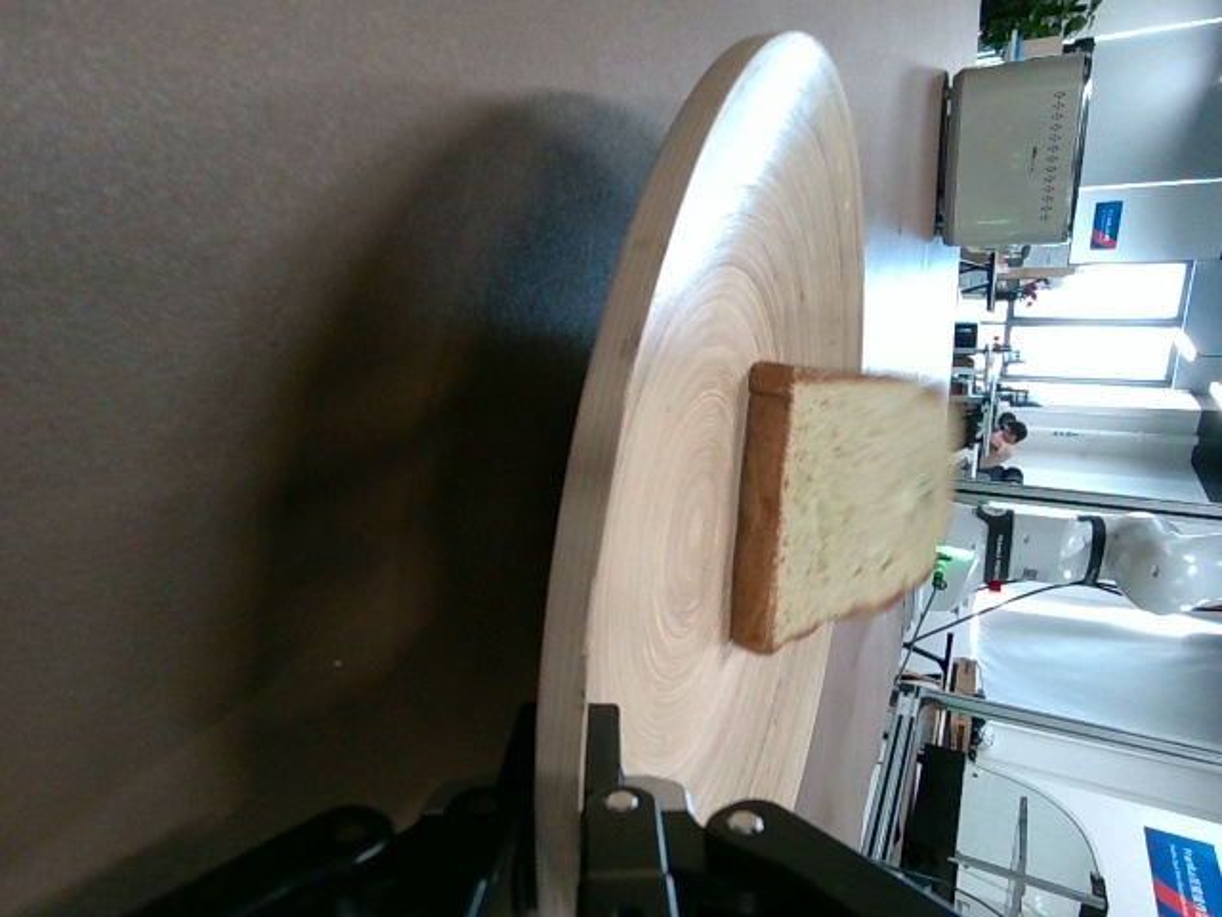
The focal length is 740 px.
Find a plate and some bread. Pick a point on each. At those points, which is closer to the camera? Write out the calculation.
Plate: pixel (671, 497), depth ≈ 20.9 cm
Bread: pixel (841, 501), depth ≈ 28.6 cm
Compare the depths: 20.9 < 28.6
Answer: plate
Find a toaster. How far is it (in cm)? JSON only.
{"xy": [1011, 148], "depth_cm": 102.4}
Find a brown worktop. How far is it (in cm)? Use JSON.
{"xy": [230, 287], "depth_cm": 11.4}
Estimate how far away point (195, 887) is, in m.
0.10
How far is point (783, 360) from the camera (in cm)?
26.2
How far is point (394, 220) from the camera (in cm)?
14.4
